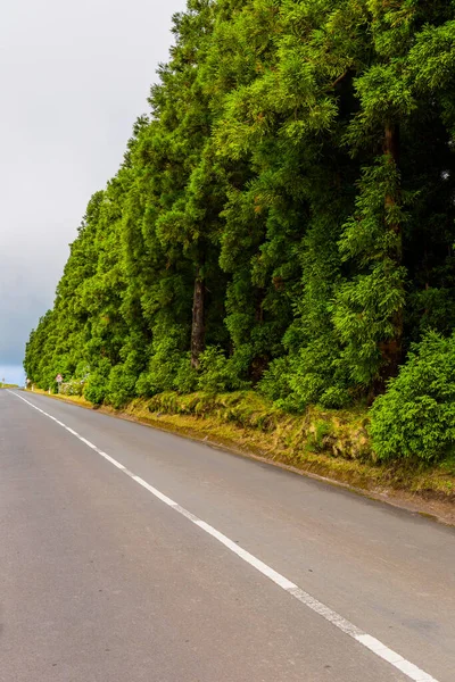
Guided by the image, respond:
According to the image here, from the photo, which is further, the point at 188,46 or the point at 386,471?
the point at 188,46

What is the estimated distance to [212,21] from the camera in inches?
893

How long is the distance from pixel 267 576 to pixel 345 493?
4.28 meters

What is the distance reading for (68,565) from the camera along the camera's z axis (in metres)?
5.18

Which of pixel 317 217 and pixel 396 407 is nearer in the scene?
pixel 396 407

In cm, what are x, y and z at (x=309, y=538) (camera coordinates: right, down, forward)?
(93, 223, 616)

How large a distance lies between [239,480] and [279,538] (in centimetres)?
370

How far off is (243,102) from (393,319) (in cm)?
538

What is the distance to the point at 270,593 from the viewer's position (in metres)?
4.49

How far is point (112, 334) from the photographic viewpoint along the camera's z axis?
33469 mm

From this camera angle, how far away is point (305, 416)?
487 inches

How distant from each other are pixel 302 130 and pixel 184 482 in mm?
6576

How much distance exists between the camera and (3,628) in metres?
3.88

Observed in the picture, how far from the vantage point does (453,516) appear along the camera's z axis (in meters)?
7.29

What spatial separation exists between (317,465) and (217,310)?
551 inches

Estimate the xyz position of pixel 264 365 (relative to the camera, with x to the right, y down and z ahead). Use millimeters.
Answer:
(1257, 831, 18484)

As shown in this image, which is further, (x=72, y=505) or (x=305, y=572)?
(x=72, y=505)

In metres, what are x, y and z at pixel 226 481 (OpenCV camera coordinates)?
(-0.01, 2.49, 9.62)

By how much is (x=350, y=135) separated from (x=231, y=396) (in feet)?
31.3

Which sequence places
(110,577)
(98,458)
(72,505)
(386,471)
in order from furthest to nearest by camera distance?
(98,458), (386,471), (72,505), (110,577)

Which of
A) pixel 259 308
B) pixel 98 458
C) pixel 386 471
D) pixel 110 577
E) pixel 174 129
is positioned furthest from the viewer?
pixel 174 129

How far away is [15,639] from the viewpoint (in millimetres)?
3705

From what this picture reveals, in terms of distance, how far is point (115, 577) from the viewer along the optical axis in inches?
191
